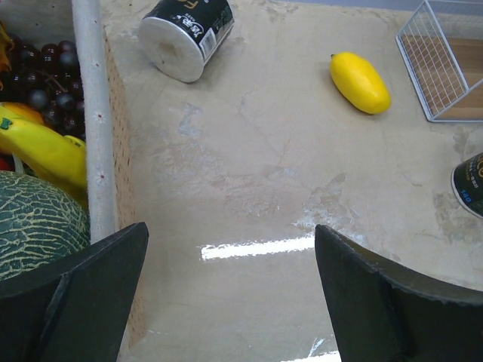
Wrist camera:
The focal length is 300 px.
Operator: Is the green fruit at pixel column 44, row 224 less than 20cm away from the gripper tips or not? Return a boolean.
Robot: true
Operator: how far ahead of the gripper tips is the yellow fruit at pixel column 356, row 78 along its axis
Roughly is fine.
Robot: 34cm
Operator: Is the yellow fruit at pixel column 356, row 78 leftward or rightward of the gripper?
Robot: right
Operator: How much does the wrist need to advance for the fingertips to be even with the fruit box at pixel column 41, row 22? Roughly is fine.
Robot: 26cm
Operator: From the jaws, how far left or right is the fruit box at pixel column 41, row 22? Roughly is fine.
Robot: 21cm left
